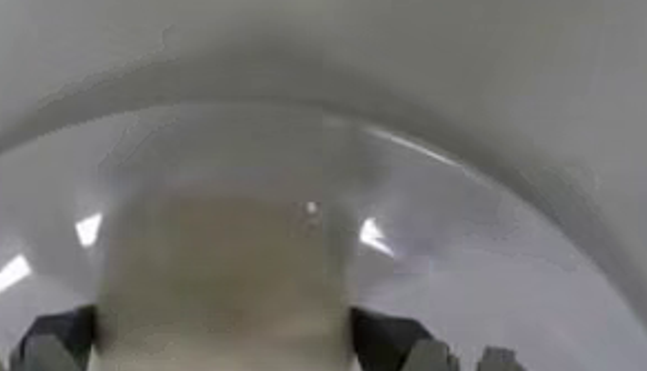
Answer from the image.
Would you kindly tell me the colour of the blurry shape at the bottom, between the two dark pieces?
Beige or tan
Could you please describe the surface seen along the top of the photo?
It is a plain, smooth grey surface.
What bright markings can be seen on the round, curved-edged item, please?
Small white light reflections
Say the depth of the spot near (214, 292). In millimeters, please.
232 mm
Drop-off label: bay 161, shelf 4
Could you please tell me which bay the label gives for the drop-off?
Bay 161
